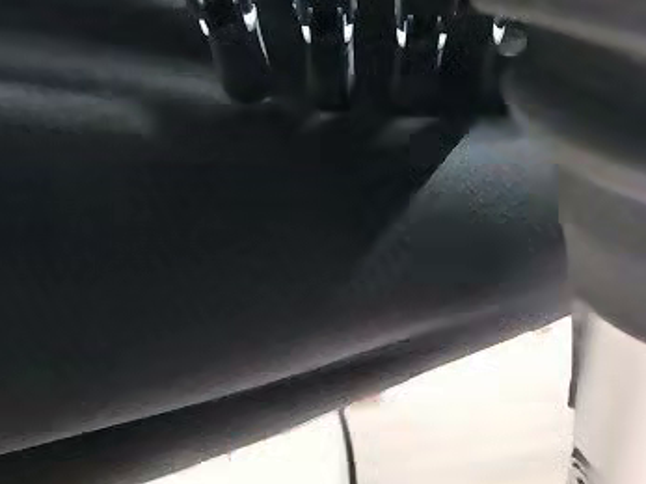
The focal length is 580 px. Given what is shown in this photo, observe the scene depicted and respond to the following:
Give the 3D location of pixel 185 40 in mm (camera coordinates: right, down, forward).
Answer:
(-36, -53, 154)

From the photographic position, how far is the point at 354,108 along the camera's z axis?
0.461ft

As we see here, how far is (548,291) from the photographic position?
0.124 m

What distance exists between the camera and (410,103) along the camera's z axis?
0.137 meters

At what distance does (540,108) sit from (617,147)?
0.010 meters

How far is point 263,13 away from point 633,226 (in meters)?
0.104

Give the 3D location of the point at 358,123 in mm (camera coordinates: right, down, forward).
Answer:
(9, -29, 139)

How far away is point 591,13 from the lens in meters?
0.050

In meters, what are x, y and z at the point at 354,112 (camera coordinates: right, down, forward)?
(0.008, -0.032, 0.140)

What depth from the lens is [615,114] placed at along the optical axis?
2.25 inches

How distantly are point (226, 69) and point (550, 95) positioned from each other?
9.2 centimetres

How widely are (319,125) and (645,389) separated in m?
0.092

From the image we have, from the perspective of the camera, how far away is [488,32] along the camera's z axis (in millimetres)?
123

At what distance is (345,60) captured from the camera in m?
0.134

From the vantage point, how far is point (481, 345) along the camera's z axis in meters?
0.132

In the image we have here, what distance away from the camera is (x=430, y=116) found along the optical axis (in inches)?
5.35
